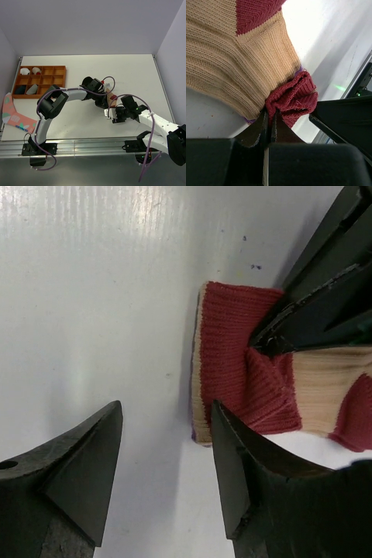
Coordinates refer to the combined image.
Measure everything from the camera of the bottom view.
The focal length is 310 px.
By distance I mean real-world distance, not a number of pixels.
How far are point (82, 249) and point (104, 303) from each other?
26mm

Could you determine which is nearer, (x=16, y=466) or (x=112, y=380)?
(x=16, y=466)

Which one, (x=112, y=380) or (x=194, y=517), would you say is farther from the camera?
(x=194, y=517)

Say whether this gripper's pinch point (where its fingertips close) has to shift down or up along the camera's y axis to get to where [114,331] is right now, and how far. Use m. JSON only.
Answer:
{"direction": "up", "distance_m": 0.038}

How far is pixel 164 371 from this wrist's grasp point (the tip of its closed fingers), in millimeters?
23

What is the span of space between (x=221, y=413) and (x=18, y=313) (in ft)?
0.33

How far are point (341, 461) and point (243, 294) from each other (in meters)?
0.16

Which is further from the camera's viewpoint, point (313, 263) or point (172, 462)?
point (172, 462)

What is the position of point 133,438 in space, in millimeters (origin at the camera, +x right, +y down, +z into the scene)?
(-30, 37, 168)

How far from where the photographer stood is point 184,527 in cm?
19.7

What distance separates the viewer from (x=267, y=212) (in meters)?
0.16

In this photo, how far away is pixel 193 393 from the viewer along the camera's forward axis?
0.544 feet

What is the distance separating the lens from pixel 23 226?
4.94 inches

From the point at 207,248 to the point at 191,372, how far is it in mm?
65

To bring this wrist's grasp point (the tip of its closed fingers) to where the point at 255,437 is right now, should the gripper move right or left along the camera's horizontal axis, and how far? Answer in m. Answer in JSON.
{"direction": "right", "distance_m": 0.032}

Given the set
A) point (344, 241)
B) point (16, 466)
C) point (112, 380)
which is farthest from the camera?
point (112, 380)

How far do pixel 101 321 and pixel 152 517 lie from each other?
12.4 cm

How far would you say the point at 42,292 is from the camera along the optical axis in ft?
0.44

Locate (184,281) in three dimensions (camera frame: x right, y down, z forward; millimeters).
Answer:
(-1, -46, 154)

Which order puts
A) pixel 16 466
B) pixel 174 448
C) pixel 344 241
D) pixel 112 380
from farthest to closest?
pixel 174 448, pixel 112 380, pixel 344 241, pixel 16 466

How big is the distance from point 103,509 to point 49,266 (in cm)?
10.5

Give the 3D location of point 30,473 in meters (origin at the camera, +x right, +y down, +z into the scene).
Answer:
(-0.034, 0.022, 0.065)

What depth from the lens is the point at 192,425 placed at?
0.576ft

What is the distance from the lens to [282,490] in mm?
47

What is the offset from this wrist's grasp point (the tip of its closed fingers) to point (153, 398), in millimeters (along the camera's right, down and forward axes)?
(-7, -4, 17)

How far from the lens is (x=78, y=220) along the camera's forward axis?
131mm

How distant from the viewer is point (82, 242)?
0.441 ft
